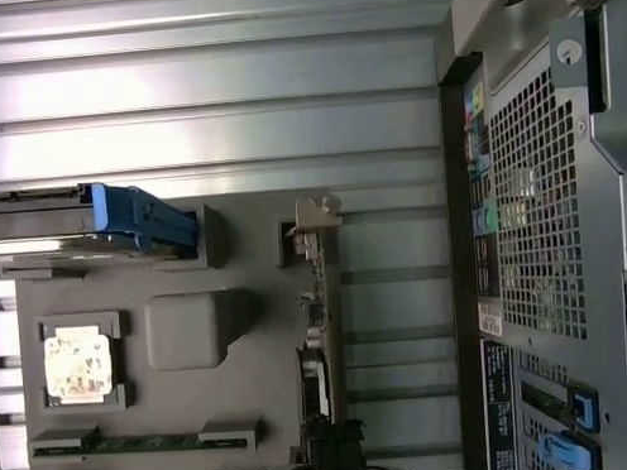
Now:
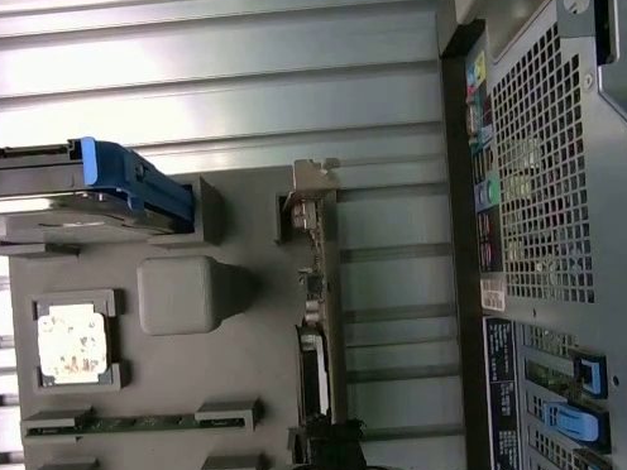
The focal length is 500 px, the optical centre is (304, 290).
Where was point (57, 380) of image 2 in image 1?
[63, 401]
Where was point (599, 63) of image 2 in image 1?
[592, 112]
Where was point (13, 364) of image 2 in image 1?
[19, 383]
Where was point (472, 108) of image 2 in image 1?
[470, 135]
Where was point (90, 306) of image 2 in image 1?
[95, 328]
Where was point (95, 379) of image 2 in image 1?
[100, 400]
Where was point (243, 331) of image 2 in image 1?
[245, 353]
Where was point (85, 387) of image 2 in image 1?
[90, 407]
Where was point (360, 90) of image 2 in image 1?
[361, 115]
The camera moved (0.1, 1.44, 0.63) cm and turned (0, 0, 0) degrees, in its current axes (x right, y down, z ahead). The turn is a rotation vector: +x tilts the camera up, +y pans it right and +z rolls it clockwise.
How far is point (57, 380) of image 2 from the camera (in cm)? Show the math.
In image 1: (63, 401)
Lens distortion: small
Corrected for the turn = (63, 401) rotated by (0, 0, 0) degrees = (63, 401)
Disparity in y = 401 − 380 = 21 px
Pixels from centre = 401 − 290 = 111 px
Depth = (focal length × move down − pixels from centre × move ahead) / disparity = (500 × 1.44 − 111 × 0.63) / 21 = (720 − 69.93) / 21 = 650.07 / 21 = 31.0 cm
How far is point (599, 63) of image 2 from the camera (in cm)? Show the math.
In image 1: (592, 112)
Lens distortion: small
Corrected for the turn = (592, 112) rotated by (0, 0, 0) degrees = (592, 112)
Disparity in y = 112 − 63 = 49 px
Pixels from centre = 112 − 290 = -178 px
Depth = (focal length × move down − pixels from centre × move ahead) / disparity = (500 × 1.44 − (-178) × 0.63) / 49 = (720 − (-112.14)) / 49 = 832.14 / 49 = 17.0 cm
